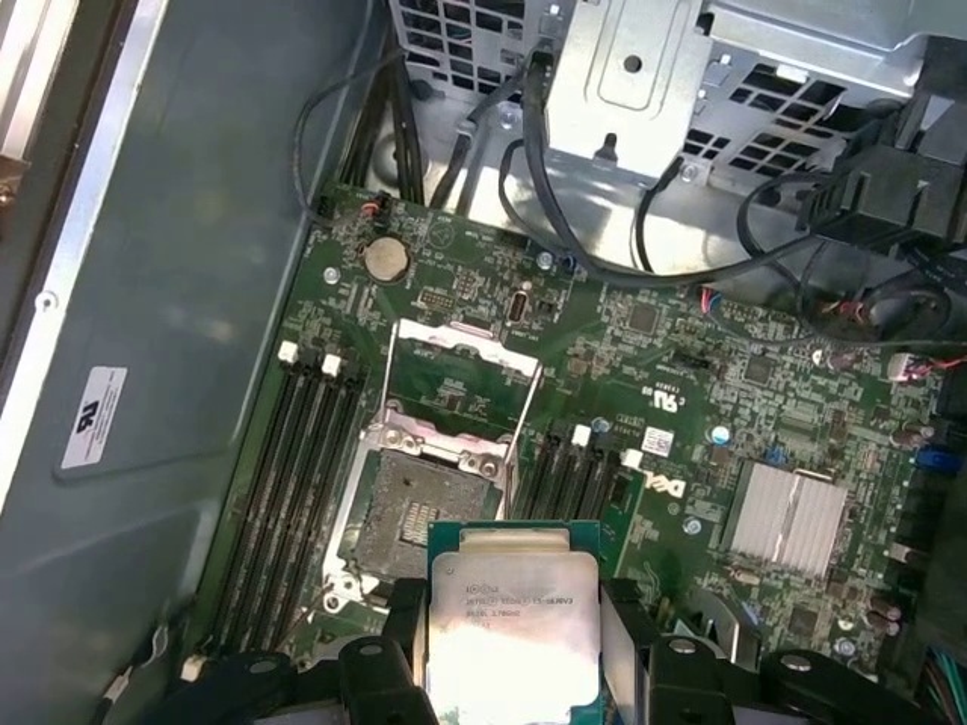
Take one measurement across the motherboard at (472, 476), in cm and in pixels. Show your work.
True size ≈ 30.1 cm
Endpoints: (254, 412), (877, 596)
Size in the image = √((877 - 254)² + (596 - 412)²) = 650 px
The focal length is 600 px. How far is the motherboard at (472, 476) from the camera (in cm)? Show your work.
Distance from the camera = focal length · true size / size in the image = 600 · 30.1 / 650 = 27.8 cm
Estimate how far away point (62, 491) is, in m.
0.168
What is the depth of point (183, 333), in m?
0.204
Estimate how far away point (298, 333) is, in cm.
28.3
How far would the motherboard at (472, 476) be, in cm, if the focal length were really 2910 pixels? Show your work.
Distance from the camera = focal length · true size / size in the image = 2910 · 30.1 / 650 = 134.8 cm
